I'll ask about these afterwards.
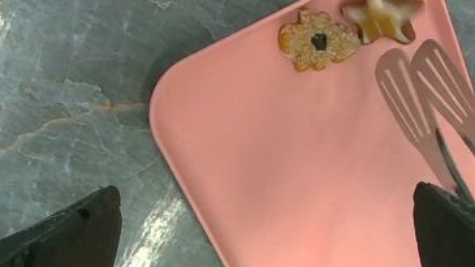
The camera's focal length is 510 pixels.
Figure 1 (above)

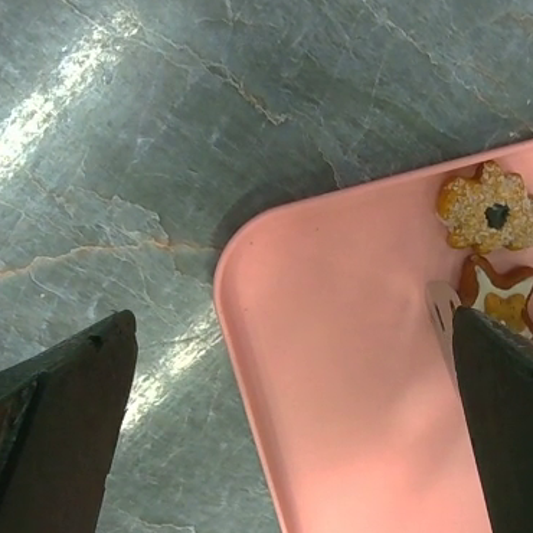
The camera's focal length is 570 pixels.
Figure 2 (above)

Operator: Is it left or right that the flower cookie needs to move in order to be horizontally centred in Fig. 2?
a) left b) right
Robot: a
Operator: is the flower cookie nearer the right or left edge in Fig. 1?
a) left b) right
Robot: b
